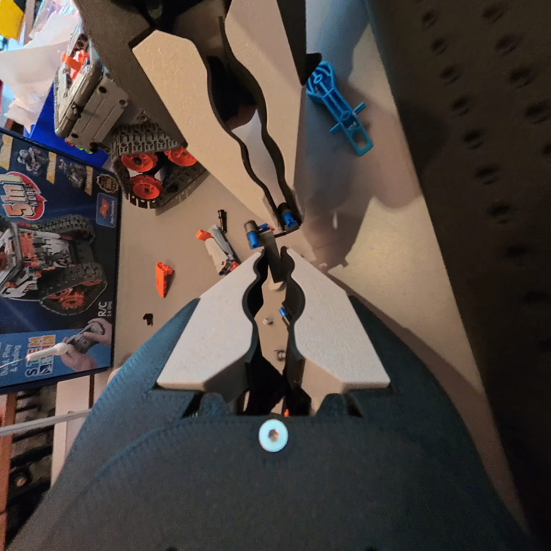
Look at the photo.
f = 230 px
Of the spot at pixel (x=75, y=49) and the spot at pixel (x=139, y=260), the lower depth value goes to the spot at pixel (x=75, y=49).
Relative to the camera, the spot at pixel (x=53, y=0) sits at a depth of 36.6 cm.
Relative to the camera, the spot at pixel (x=188, y=245) sits at a depth of 28.2 cm.
Of the spot at pixel (x=139, y=357) and the spot at pixel (x=231, y=278), the one in front from the camera's view is the spot at pixel (x=139, y=357).
The photo places the spot at pixel (x=190, y=311) at a depth of 8.7 cm.
Going straight from the spot at pixel (x=139, y=260) to the spot at pixel (x=53, y=0) covers 44.1 cm.
From the spot at pixel (x=188, y=245) to the spot at pixel (x=75, y=49) it is 20.8 cm.
